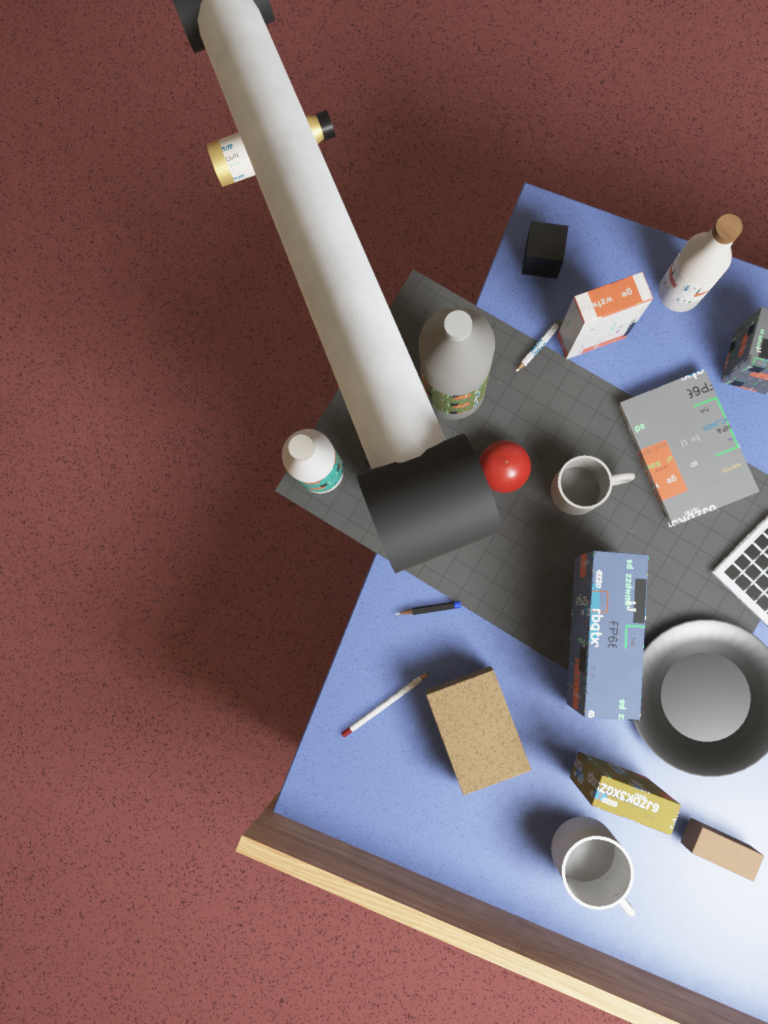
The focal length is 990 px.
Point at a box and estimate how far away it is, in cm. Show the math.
Location: (477, 730)
Edge pixels: (458, 678), (497, 782)
Apparent span = sqrt((497 - 458)**2 + (782 - 678)**2) = 111 px
Real span ~ 13.7 cm
Depth = focal length * real span / apparent span = 990 * 13.7 / 111 = 122.2 cm
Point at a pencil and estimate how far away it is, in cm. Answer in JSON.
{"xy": [540, 343], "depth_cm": 135.9}
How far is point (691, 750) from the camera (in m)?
1.294
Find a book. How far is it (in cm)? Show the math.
Location: (687, 448)
Edge pixels: (661, 386), (714, 509)
Apparent span = sqrt((714 - 661)**2 + (509 - 386)**2) = 134 px
Real span ~ 18.1 cm
Depth = focal length * real span / apparent span = 990 * 18.1 / 134 = 133.7 cm
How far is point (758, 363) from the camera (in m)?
1.235
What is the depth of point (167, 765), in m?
1.938
